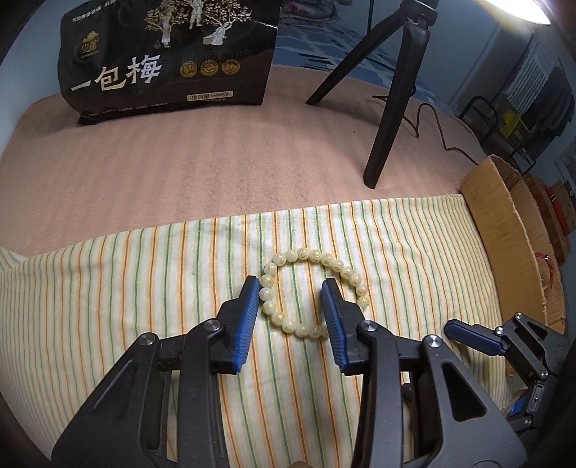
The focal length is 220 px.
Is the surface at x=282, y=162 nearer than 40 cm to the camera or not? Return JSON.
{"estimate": true}
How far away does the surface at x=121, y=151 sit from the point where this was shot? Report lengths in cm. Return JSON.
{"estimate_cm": 14}
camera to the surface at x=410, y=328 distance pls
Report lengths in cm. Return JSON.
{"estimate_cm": 12}
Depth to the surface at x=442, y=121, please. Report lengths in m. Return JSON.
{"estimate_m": 0.33}
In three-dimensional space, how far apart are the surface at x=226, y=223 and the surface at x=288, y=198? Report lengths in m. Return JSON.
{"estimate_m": 0.05}
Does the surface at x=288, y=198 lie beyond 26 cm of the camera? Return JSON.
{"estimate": false}
